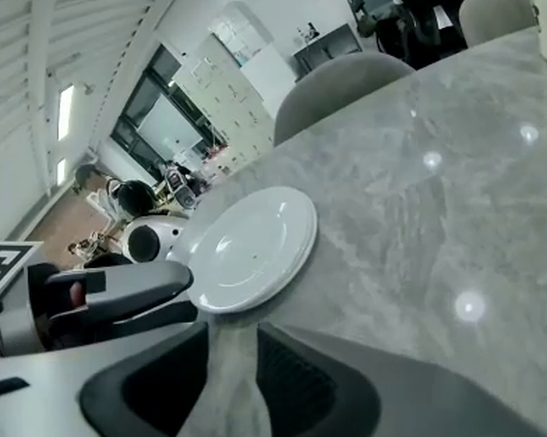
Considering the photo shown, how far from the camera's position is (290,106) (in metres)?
0.39

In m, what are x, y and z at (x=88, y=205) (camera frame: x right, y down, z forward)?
(-4.326, -0.323, 3.807)

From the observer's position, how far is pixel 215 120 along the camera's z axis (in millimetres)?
2842

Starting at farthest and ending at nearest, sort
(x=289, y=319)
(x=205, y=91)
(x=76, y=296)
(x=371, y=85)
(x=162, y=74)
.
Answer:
(x=162, y=74)
(x=205, y=91)
(x=371, y=85)
(x=289, y=319)
(x=76, y=296)

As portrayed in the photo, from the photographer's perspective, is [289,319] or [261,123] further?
[261,123]

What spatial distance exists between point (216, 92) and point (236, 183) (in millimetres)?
2745

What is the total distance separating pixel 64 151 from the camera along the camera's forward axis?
9.555 ft

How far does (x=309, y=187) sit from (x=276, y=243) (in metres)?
0.08

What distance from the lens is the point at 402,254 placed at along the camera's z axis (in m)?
0.13

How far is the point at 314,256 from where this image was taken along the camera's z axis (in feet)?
0.57

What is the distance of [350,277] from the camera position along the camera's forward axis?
142 millimetres

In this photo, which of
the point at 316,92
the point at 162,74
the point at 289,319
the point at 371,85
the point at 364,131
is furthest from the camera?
the point at 162,74

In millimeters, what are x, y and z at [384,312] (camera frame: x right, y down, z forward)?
(66, 54, 114)

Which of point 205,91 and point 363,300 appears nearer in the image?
point 363,300

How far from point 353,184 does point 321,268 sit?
91 millimetres

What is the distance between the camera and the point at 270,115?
2.58 metres

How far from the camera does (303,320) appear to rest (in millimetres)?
139

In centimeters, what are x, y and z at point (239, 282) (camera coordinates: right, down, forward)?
(-3.0, 5.9, 18.7)

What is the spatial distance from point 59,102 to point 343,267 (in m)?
3.14

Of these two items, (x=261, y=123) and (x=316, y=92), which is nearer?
(x=316, y=92)

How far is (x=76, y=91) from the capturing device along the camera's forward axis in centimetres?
201.2

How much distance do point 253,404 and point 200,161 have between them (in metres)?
4.18

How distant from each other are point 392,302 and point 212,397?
142 millimetres
